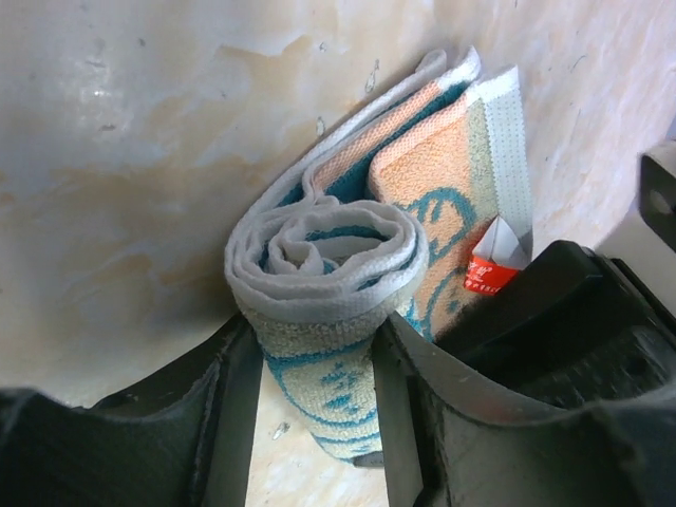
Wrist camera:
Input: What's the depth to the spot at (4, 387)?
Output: ~9.8 centimeters.
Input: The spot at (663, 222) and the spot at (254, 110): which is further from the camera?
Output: The spot at (663, 222).
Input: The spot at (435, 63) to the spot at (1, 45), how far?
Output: ~13.1 centimeters.
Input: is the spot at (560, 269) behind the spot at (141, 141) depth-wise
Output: Yes.
